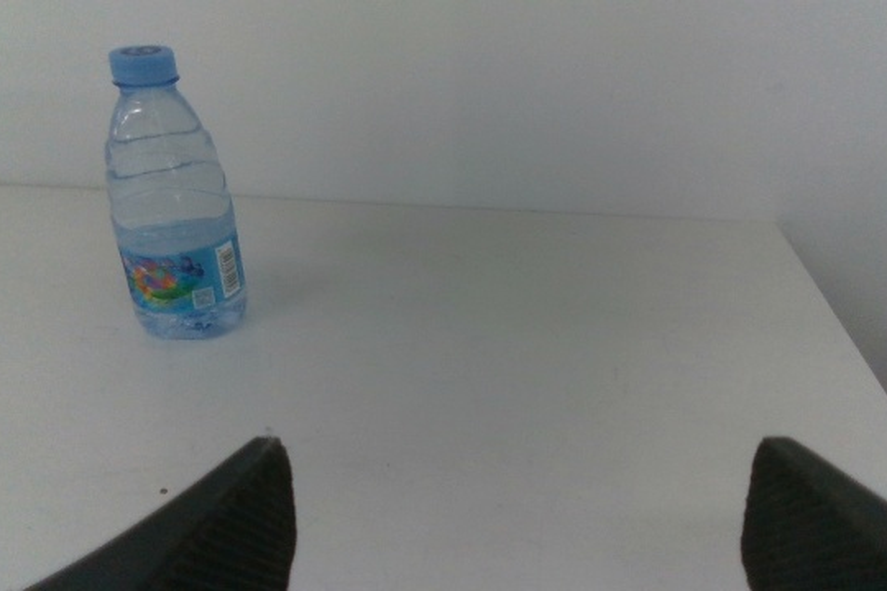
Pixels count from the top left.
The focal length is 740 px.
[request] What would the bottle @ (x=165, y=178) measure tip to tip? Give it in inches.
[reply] That's around 6.4 inches.
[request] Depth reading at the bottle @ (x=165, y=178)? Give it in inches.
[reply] Somewhere near 15.7 inches.
